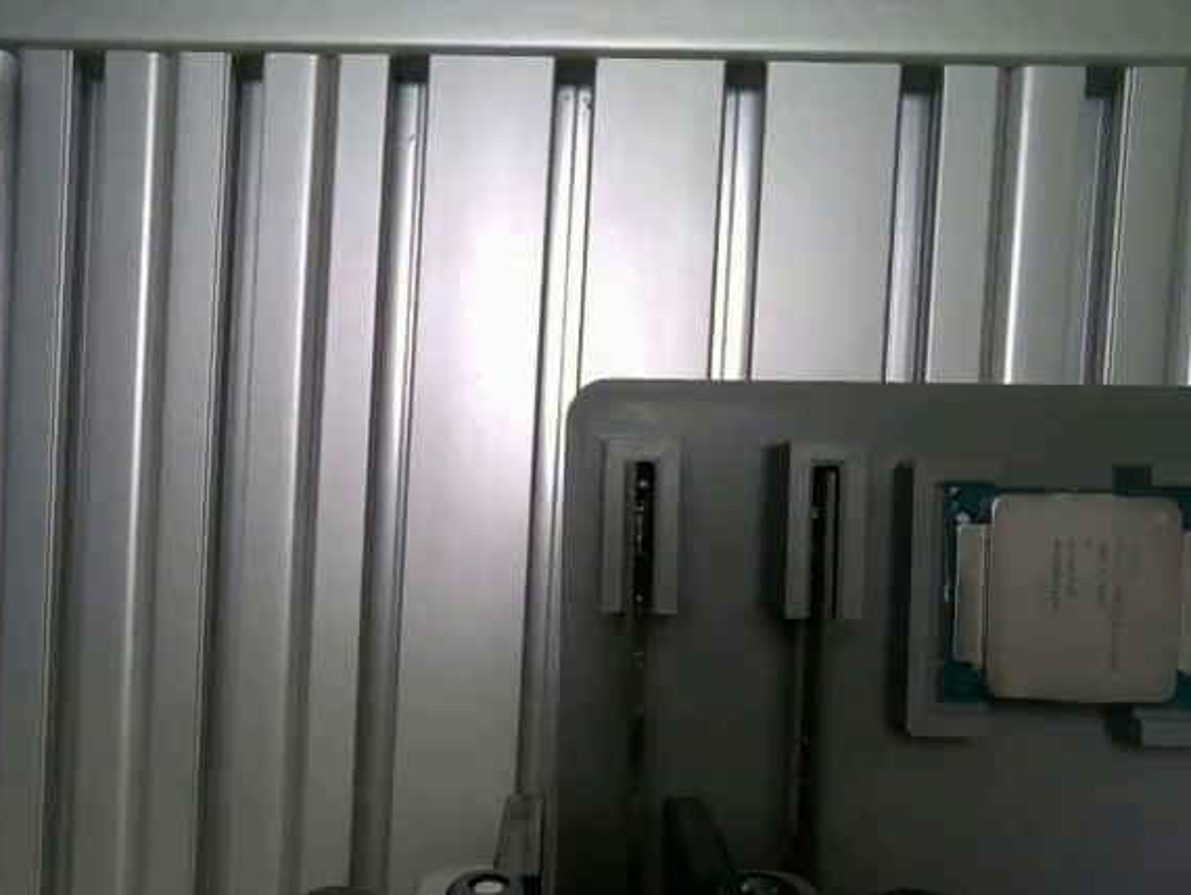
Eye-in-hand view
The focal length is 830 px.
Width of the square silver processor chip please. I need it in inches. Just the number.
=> 1.5
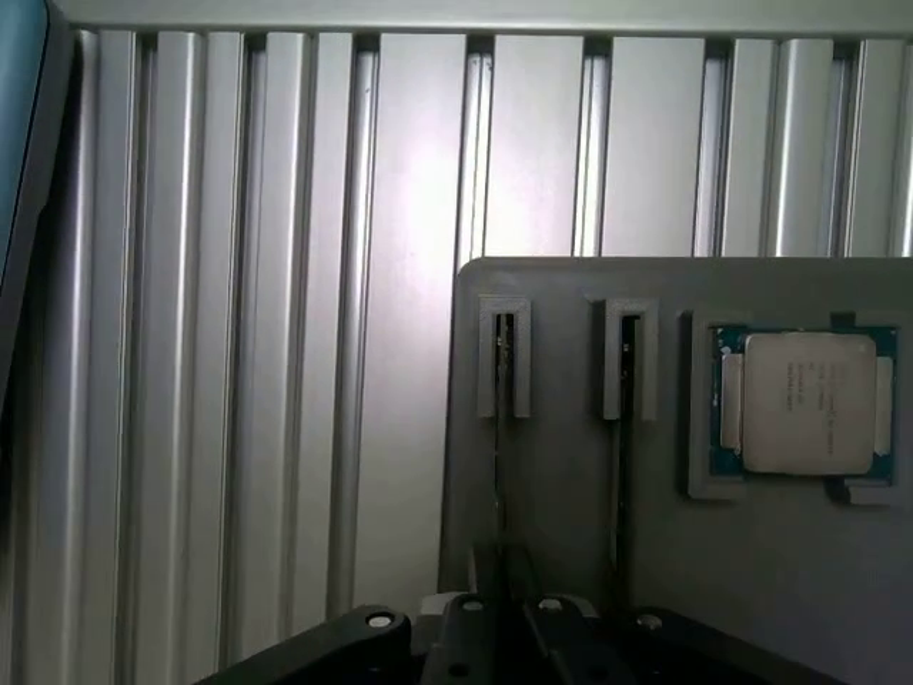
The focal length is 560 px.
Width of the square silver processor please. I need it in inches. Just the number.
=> 1.6
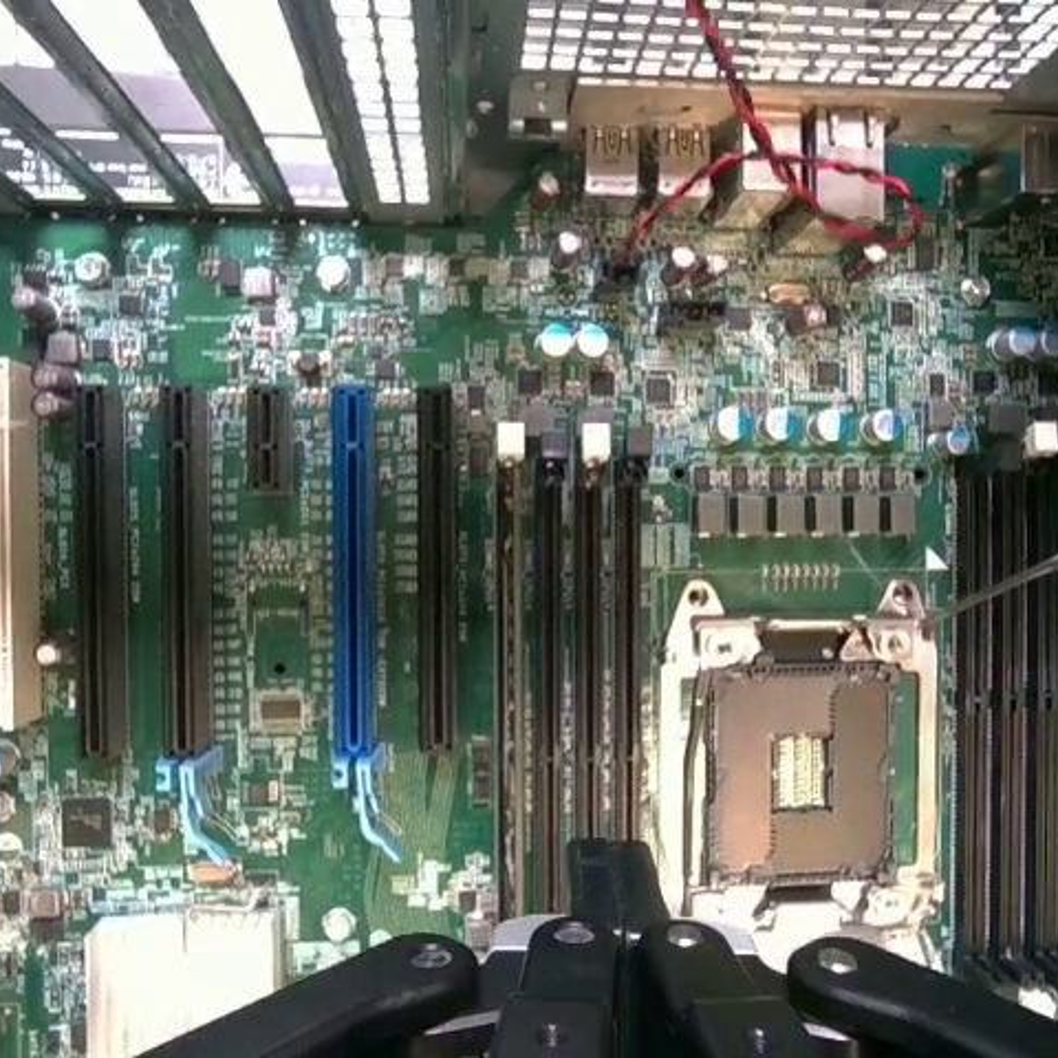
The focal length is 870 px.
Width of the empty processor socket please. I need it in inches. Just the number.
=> 1.9
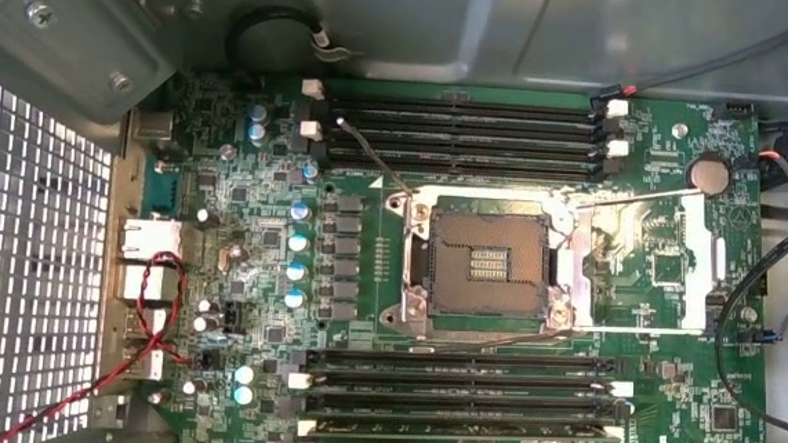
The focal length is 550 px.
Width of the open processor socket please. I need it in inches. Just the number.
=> 2.7
